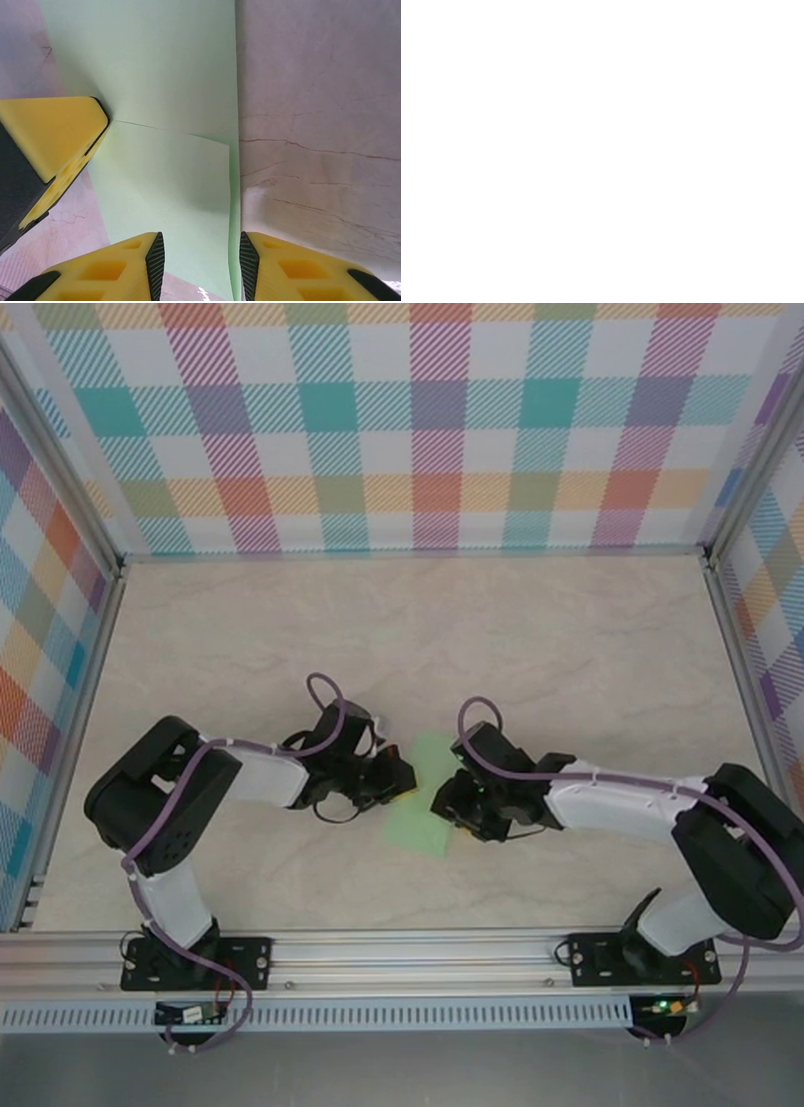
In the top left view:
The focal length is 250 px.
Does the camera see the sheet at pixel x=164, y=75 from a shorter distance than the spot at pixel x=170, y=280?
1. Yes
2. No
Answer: 1.
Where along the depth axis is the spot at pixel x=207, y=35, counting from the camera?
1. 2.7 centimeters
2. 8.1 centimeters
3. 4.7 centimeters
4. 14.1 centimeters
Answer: 2.
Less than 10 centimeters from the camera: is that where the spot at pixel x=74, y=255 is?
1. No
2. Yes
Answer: 1.
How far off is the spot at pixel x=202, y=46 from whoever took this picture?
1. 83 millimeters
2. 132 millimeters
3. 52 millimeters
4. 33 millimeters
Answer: 1.
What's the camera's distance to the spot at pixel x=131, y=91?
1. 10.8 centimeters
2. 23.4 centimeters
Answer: 1.
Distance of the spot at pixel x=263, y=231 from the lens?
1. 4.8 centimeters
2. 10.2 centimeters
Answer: 2.
